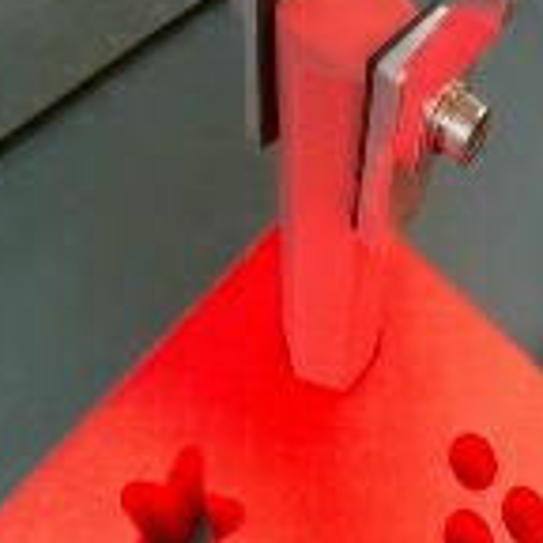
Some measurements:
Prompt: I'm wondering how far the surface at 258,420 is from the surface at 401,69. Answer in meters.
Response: 0.111

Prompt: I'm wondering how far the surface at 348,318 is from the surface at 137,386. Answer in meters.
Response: 0.078

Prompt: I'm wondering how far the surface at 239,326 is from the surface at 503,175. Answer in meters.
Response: 0.172

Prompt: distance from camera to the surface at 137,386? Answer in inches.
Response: 7.9

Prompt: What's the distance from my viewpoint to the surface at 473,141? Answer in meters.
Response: 0.108

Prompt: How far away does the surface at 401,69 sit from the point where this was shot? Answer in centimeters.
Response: 10.8

